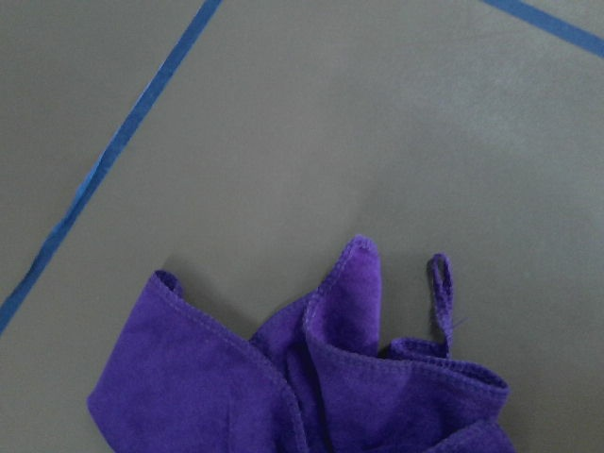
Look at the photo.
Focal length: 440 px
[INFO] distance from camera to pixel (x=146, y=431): 220 millimetres
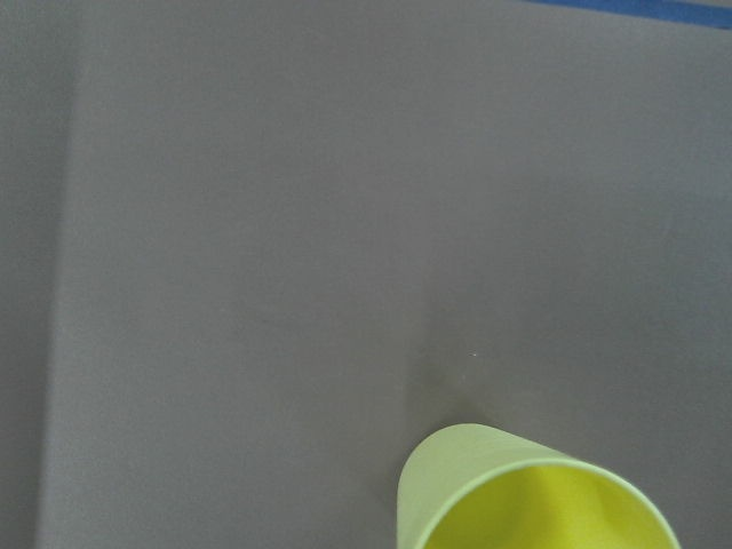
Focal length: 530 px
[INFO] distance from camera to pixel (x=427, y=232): 223 millimetres
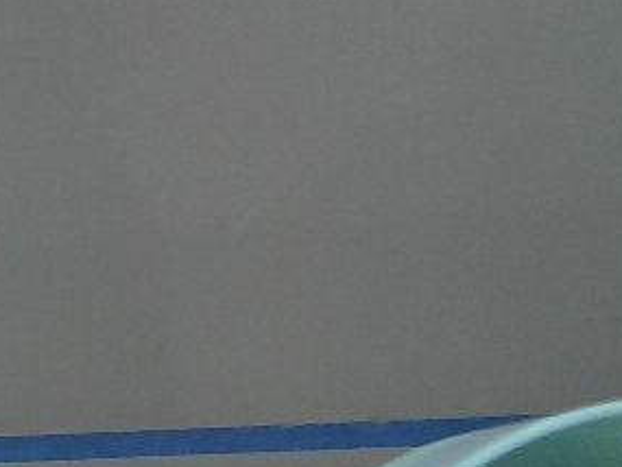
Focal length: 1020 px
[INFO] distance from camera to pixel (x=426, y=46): 417 millimetres
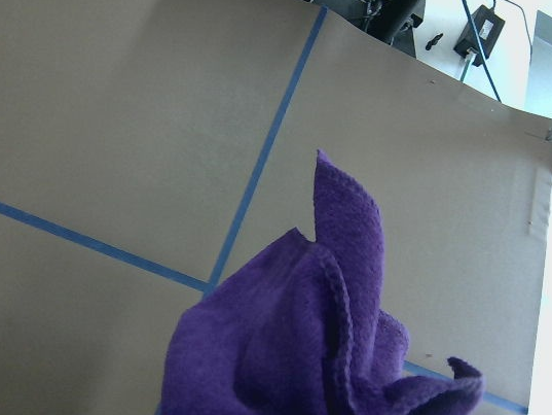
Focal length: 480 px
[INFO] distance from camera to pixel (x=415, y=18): 742 millimetres
